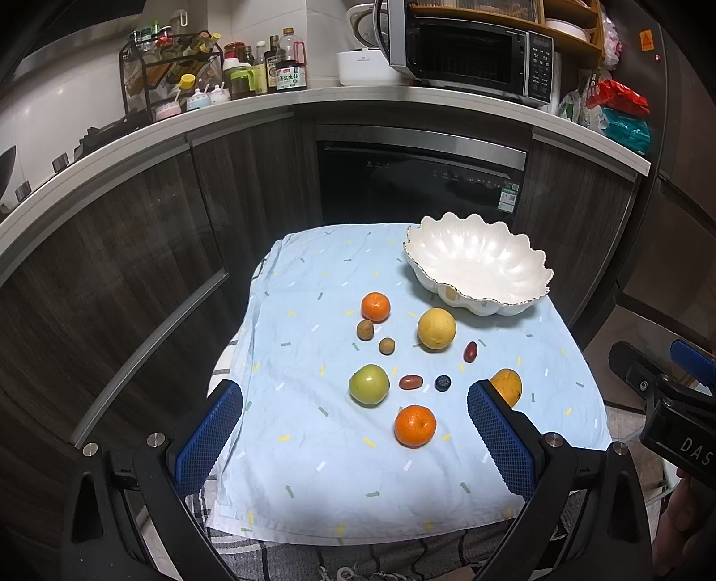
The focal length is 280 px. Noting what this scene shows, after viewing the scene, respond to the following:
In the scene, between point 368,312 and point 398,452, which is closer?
point 398,452

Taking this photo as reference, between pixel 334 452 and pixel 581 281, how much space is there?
0.800 metres

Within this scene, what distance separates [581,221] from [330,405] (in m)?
0.732

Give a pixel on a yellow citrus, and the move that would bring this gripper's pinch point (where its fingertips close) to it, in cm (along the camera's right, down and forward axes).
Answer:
(436, 329), offset (10.9, -0.2, 22.3)

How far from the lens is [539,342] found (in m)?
0.367

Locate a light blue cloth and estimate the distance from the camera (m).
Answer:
(313,447), 0.281 m

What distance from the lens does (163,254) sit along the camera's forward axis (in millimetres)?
447

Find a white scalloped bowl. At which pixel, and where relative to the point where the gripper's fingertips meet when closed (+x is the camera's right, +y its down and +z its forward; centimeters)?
(479, 268), offset (24.8, -10.6, 37.4)

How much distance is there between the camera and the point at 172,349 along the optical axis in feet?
1.722

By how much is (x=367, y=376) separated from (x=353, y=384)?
1.9cm

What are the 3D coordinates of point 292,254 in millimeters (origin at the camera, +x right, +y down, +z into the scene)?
(-128, -104, 554)

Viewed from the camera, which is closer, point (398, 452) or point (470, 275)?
point (398, 452)

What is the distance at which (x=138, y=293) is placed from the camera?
41.6 cm

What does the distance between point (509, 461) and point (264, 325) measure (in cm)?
39.7

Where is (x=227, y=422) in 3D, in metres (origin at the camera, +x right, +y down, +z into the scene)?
(-0.048, 0.045, 0.089)

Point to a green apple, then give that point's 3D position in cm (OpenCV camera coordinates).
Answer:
(369,385), at (1.7, 9.1, 29.9)

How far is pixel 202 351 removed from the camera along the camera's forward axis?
24.46 inches

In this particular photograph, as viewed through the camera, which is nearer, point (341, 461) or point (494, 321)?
point (341, 461)

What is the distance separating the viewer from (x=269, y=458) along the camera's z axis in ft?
0.879

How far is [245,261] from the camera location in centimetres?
69.4

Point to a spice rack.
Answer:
(170, 76)

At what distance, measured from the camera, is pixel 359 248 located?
567 mm

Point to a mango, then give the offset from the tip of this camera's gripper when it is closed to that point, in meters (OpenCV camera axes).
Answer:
(508,385), offset (0.189, 0.066, 0.159)
